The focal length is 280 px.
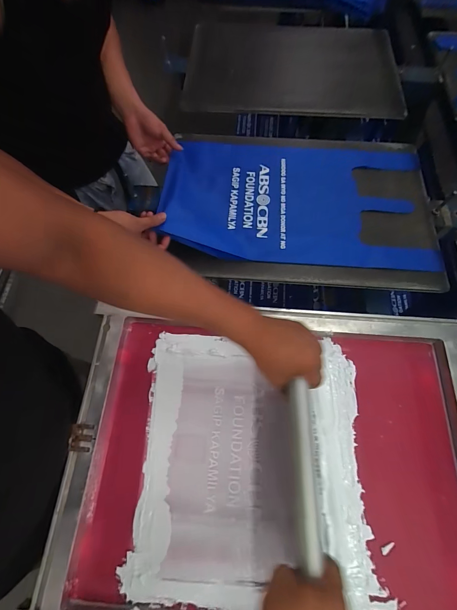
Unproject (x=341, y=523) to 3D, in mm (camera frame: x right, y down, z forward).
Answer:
(162, 313, 405)

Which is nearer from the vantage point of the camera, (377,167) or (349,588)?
(349,588)

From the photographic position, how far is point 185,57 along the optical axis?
2.743 feet

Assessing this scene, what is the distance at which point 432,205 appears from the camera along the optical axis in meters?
0.627

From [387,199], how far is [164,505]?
72.4cm

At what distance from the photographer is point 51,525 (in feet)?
1.313

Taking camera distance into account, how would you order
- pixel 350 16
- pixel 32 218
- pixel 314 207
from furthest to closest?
pixel 350 16, pixel 314 207, pixel 32 218

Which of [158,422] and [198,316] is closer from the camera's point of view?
[198,316]

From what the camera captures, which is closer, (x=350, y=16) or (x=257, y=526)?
(x=257, y=526)

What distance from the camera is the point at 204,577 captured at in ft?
1.289

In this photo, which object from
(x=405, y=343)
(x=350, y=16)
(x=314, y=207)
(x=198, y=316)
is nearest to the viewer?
(x=198, y=316)

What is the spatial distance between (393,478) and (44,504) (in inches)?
20.52

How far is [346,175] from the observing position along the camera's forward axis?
0.651 metres

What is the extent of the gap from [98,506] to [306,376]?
373 millimetres

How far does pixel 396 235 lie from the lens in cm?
59.4

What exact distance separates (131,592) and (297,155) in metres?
0.857

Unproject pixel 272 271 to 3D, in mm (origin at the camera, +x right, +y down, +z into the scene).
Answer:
(88, -67, 568)

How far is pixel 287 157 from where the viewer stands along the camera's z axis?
675 mm

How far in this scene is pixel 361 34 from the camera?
2.742 ft

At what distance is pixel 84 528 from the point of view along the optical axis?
1.369ft

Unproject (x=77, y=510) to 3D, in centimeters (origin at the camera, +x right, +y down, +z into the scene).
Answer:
(-21.9, 29.7, 40.9)

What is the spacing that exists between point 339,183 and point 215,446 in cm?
60.8

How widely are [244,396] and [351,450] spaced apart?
0.617ft
